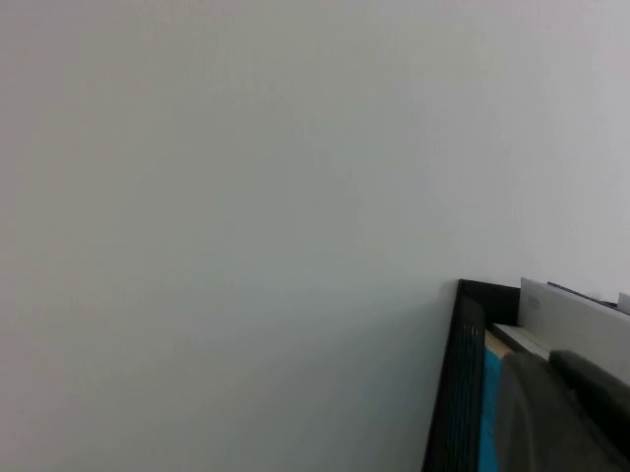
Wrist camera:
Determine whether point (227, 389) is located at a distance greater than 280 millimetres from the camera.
yes
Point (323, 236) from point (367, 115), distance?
126 millimetres
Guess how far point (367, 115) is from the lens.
581 millimetres
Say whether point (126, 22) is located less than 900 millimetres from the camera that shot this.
yes
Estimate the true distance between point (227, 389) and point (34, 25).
403 millimetres
